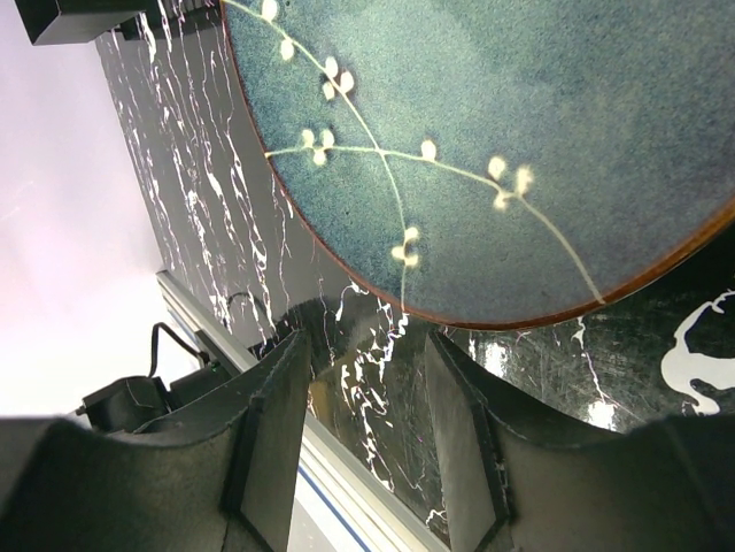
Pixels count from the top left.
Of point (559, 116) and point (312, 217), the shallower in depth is point (559, 116).
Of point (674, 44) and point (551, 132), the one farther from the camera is point (551, 132).
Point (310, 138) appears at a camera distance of 8 inches.
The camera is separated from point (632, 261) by 4 inches.
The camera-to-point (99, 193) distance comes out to 26 inches.
